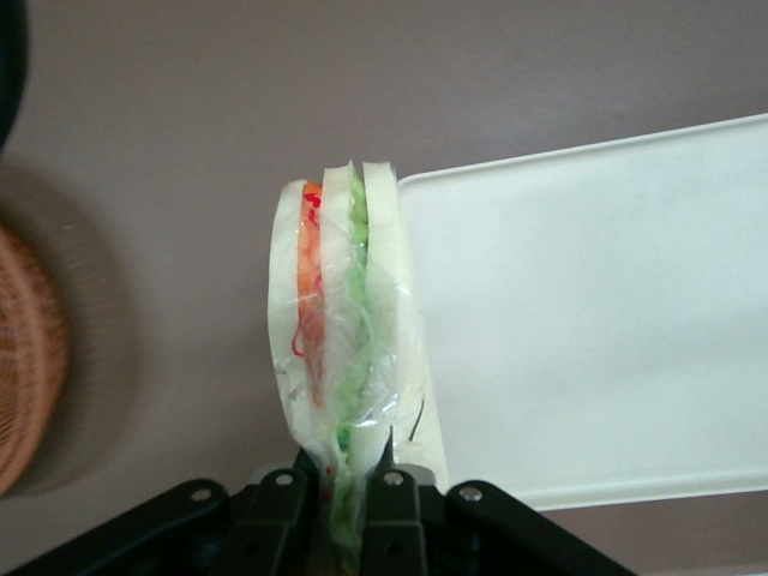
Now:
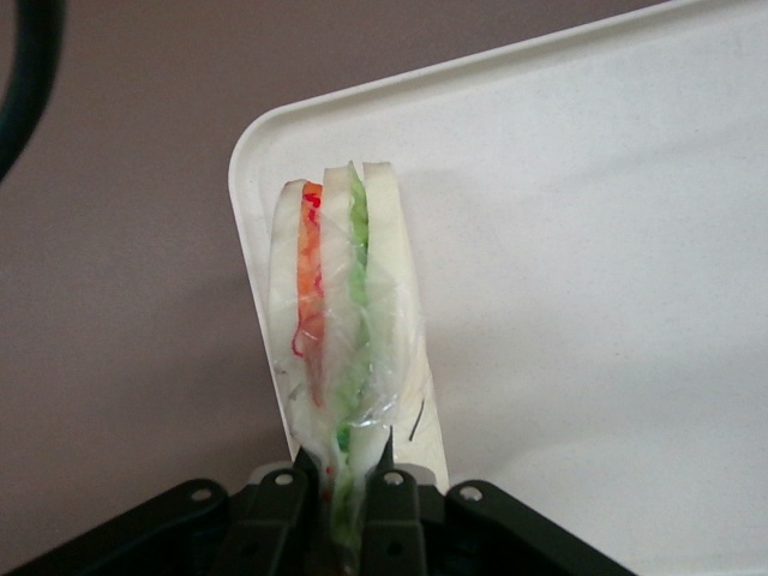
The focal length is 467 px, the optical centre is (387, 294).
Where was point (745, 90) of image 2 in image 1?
[706, 185]
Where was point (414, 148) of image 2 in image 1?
[498, 205]
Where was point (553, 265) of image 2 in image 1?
[582, 285]
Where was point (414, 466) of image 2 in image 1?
moved
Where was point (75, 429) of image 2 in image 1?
[241, 382]
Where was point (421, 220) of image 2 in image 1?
[500, 252]
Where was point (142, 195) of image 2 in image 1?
hidden
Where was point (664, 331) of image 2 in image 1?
[647, 330]
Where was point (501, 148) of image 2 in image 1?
[554, 209]
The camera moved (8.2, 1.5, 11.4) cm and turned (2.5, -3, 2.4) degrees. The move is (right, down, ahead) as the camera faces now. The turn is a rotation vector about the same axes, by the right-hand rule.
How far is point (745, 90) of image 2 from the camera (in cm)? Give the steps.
Match in image 1: (706, 185)
Lens distortion: small
Without the rotation = (706, 185) rotated by (-2.5, 3, -2.4) degrees = (735, 188)
Parallax in y = 188 − 90 = 98 px
Pixels from centre = 188 − 294 = -106 px
Depth = (focal length × move down − pixels from centre × move ahead) ÷ parallax = (467 × 1.5 − (-106) × 11.4) ÷ 98 = (700.5 − (-1208.4)) ÷ 98 = 1908.9 ÷ 98 = 19.5 cm
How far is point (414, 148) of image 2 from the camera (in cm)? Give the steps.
Match in image 1: (498, 205)
Lens distortion: small
Without the rotation = (498, 205) rotated by (-2.5, 3, -2.4) degrees = (520, 220)
Parallax in x = 520 − 414 = 106 px
Pixels from centre = 520 − 387 = 133 px
Depth = (focal length × move right − pixels from centre × move ahead) ÷ parallax = (467 × 8.2 − 133 × 11.4) ÷ 106 = (3829.4 − 1516.2) ÷ 106 = 2313.2 ÷ 106 = 21.8 cm
